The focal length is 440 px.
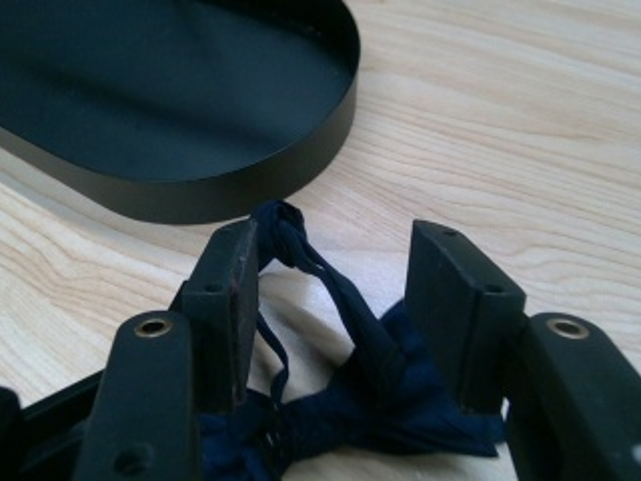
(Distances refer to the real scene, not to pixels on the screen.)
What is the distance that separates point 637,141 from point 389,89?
116 millimetres

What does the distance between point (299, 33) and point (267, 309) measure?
16.3 centimetres

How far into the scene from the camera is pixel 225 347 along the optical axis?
7.6 centimetres

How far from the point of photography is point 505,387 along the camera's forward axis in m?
0.08

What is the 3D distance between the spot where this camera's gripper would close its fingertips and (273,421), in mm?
49

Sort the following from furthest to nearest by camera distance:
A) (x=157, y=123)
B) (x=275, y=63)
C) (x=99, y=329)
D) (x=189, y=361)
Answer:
(x=275, y=63), (x=157, y=123), (x=99, y=329), (x=189, y=361)

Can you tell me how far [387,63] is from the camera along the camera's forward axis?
0.23 m

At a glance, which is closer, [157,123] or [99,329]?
[99,329]

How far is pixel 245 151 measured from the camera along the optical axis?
0.657 feet

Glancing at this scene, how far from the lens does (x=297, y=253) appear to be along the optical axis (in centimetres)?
13.7

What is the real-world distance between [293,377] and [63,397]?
93 mm

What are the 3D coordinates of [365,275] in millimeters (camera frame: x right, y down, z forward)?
(17, 14, 170)

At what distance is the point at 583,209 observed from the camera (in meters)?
0.19

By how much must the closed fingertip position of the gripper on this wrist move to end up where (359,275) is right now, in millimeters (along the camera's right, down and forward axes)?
(12, 7, 57)

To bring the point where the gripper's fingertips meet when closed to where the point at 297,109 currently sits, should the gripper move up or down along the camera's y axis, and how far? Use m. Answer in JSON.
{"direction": "up", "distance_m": 0.071}

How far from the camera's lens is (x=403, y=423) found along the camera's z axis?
0.435 feet

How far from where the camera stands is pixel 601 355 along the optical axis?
0.07 metres

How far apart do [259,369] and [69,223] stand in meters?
0.11

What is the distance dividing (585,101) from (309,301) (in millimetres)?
171

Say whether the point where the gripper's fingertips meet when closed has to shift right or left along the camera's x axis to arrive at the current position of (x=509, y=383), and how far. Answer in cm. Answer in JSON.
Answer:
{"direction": "right", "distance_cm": 3.0}

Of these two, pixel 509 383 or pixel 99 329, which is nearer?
pixel 509 383

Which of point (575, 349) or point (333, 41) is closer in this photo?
point (575, 349)

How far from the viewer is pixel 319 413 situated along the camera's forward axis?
0.422 ft

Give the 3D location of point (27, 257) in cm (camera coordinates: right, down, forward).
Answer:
(-12.2, 0.7, 17.3)

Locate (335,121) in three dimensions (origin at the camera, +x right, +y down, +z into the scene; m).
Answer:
(0.006, -0.049, 0.179)

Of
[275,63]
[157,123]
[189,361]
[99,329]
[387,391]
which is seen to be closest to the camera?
[189,361]

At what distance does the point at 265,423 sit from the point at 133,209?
0.10 meters
